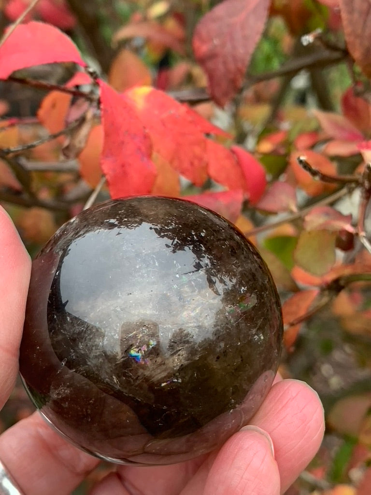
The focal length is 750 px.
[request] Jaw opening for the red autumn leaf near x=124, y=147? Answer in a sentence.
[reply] To fit around the red autumn leaf near x=124, y=147, the fingers should spread 1.4 cm.
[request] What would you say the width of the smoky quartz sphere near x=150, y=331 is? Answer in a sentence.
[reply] Edge to edge, the smoky quartz sphere near x=150, y=331 spans 6.3 cm.
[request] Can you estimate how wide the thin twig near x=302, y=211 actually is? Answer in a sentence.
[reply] The real width of the thin twig near x=302, y=211 is roughly 0.2 cm.
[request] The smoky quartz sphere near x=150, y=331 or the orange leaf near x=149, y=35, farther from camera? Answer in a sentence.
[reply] Comparing how far the smoky quartz sphere near x=150, y=331 and the orange leaf near x=149, y=35 are from the camera, the farther is the orange leaf.
